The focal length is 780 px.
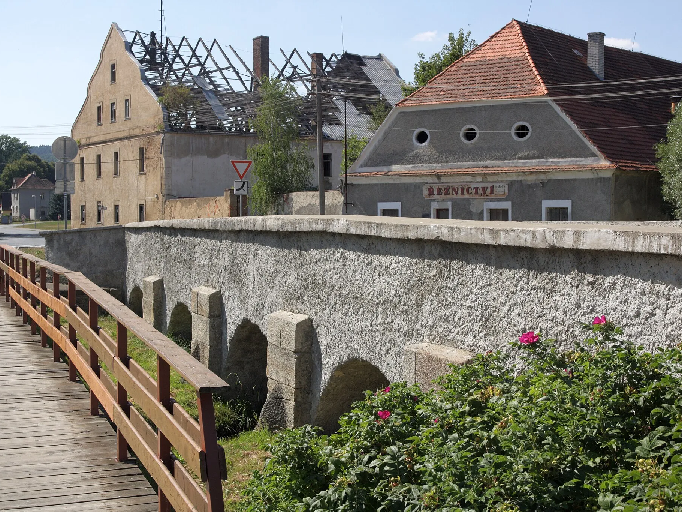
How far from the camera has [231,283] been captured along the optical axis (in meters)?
10.3

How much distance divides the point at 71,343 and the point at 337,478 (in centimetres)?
416

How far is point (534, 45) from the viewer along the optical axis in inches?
828

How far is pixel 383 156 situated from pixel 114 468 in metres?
17.5

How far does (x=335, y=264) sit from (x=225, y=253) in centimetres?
356

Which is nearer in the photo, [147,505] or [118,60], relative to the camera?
[147,505]

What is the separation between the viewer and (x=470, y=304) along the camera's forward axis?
17.1 ft

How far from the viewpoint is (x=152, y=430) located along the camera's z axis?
458 cm

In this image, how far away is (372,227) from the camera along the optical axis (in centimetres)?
639

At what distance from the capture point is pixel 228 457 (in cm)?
855

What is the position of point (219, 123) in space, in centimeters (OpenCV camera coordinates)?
(-531, -576, 3410)

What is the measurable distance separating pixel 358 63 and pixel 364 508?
1592 inches

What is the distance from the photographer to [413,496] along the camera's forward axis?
3.11m

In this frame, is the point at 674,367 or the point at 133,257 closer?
the point at 674,367

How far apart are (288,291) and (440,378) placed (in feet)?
14.7

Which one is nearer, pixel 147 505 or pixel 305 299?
pixel 147 505

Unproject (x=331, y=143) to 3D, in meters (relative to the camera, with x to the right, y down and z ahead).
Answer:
(-0.44, -5.18, 35.95)

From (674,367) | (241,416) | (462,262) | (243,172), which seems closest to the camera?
(674,367)

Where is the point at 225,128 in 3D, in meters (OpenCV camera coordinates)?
(-5.02, -5.56, 34.12)

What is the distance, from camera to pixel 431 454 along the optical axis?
10.7 feet

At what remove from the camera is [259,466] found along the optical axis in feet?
26.3

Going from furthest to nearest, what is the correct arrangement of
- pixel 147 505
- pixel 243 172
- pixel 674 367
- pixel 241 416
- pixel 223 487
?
pixel 243 172 → pixel 241 416 → pixel 223 487 → pixel 147 505 → pixel 674 367

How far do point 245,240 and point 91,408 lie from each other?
3.92 m
